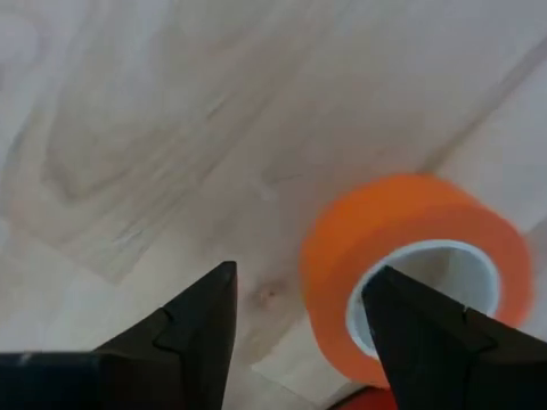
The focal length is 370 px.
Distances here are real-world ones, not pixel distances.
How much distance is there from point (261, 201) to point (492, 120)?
0.069 meters

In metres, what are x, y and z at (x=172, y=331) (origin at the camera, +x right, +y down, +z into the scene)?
(-0.018, 0.022, 0.064)

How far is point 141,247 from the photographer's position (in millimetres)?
117

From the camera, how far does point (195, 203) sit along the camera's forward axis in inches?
4.38

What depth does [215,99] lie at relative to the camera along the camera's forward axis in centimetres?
9.9

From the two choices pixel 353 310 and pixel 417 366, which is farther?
pixel 353 310

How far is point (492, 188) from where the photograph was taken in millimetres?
114

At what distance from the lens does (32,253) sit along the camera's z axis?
0.382 feet

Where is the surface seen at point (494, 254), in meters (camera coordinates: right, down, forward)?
(0.059, 0.013, 0.100)

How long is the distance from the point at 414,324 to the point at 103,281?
0.098 m

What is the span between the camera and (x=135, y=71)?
0.311 feet

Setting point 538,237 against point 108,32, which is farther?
point 538,237

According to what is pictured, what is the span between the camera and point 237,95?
9.9 cm

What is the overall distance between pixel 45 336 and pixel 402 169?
137 millimetres

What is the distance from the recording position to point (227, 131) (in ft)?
0.336

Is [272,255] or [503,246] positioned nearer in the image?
[503,246]

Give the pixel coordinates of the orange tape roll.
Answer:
[415, 268]
